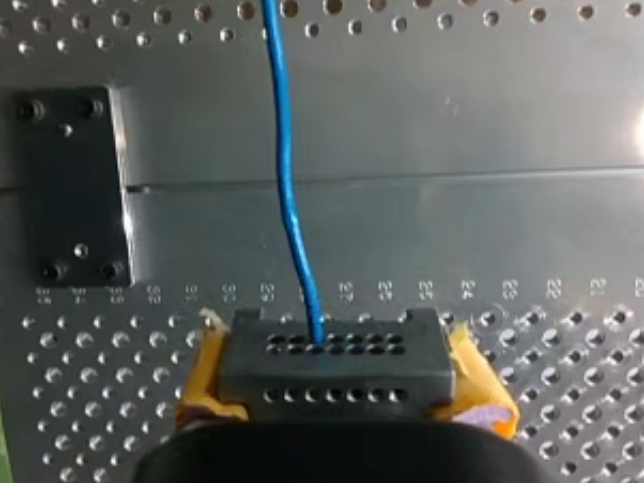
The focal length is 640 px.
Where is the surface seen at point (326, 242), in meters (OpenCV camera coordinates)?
(0.002, 0.001, 0.317)

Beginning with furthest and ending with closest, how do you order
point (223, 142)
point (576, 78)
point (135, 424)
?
point (135, 424), point (223, 142), point (576, 78)

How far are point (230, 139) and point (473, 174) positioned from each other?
11.7cm

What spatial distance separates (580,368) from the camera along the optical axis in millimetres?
315

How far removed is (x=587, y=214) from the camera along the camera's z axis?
0.301 m

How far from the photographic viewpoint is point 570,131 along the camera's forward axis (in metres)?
0.294

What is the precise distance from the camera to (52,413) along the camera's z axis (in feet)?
1.157

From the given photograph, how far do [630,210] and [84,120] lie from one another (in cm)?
26.1

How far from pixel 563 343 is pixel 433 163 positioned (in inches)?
4.29

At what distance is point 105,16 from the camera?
1.010ft

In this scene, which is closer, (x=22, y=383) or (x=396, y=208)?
(x=396, y=208)

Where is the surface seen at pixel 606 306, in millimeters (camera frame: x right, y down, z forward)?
(136, 31, 308)

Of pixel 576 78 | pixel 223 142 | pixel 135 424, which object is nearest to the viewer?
pixel 576 78

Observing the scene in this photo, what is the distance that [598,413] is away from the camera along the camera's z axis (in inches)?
12.61

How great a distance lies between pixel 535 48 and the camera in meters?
0.290

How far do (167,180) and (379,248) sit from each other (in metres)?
0.110

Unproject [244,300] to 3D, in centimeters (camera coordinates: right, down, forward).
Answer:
(-3.9, 3.0, 32.8)

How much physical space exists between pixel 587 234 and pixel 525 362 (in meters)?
0.069

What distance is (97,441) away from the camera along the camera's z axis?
0.355 m

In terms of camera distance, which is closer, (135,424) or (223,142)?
(223,142)

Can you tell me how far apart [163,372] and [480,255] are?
176mm

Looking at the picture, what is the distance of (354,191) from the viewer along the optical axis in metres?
0.311
